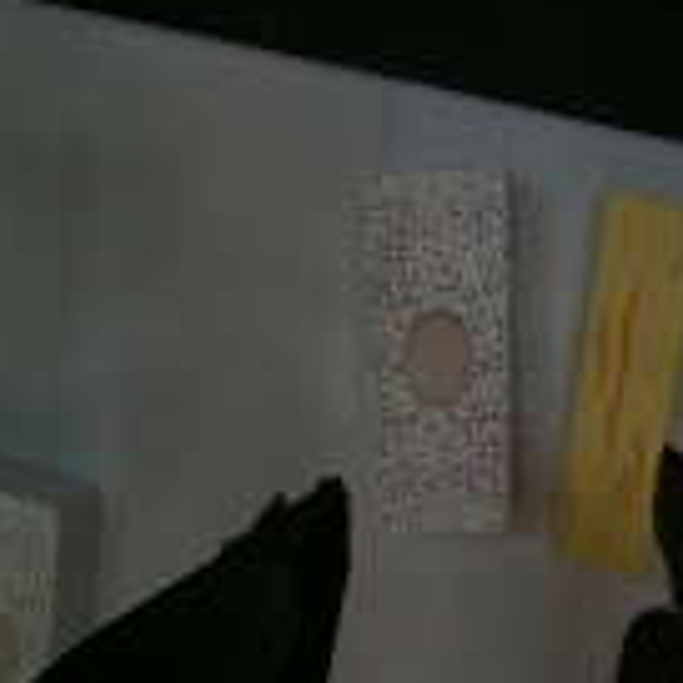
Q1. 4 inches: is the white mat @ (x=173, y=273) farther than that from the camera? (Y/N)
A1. Y

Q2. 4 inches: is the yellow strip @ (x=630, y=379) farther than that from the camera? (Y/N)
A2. Y

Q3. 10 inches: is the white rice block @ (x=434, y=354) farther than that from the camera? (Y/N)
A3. N

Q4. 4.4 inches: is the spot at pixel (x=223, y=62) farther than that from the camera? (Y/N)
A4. Y

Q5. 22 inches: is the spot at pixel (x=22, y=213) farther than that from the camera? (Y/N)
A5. N

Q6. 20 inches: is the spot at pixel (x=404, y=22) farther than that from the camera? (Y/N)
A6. N

